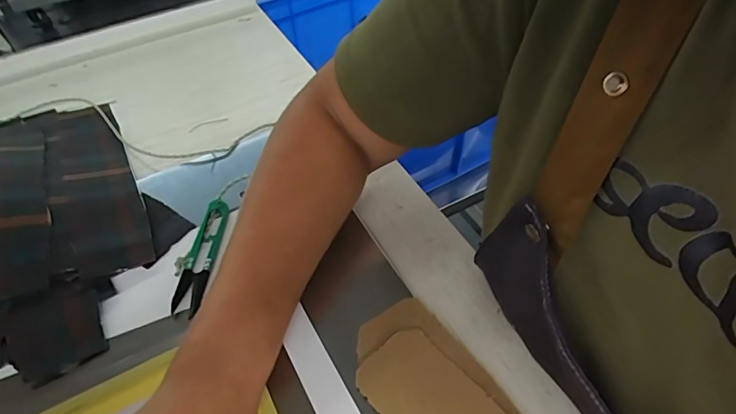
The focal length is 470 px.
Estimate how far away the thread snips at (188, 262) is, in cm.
38.1
